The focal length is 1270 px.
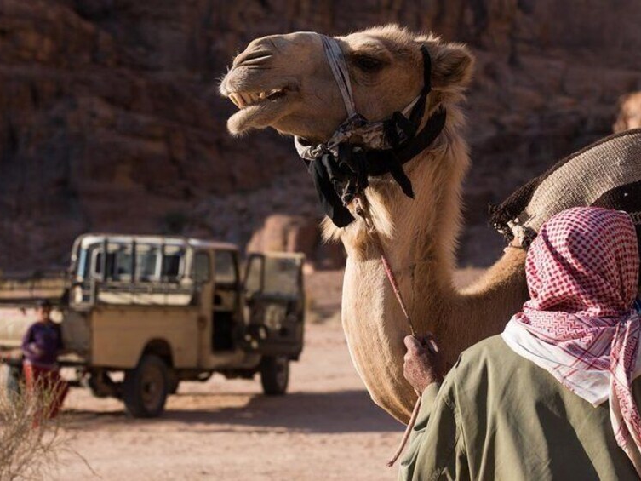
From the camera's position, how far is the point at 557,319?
2968mm

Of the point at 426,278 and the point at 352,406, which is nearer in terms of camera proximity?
the point at 426,278

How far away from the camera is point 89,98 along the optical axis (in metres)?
63.1

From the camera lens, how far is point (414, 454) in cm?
305

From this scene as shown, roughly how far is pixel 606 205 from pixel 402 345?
825 mm

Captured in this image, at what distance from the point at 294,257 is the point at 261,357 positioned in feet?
4.43

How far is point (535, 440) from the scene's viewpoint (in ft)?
9.44

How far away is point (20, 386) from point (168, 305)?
5.22 metres

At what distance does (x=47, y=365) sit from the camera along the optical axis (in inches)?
476

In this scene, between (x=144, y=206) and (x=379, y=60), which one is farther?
(x=144, y=206)

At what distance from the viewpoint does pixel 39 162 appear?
60514mm

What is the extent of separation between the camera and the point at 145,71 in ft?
234

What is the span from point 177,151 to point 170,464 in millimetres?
54726

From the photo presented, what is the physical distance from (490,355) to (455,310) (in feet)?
3.50

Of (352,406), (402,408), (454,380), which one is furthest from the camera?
(352,406)

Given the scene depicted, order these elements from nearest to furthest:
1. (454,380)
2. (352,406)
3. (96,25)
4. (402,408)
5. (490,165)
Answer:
1. (454,380)
2. (402,408)
3. (352,406)
4. (490,165)
5. (96,25)

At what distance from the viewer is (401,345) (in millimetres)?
3892

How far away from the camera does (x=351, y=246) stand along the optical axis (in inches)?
162

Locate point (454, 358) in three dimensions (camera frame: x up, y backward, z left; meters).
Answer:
(-0.37, -4.00, -0.42)

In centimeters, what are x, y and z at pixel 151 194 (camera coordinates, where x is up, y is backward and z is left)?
(226, -6216, 832)

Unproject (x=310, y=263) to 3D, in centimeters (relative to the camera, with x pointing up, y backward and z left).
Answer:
(-75, -4119, 33)

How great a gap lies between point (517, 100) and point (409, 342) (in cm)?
7374
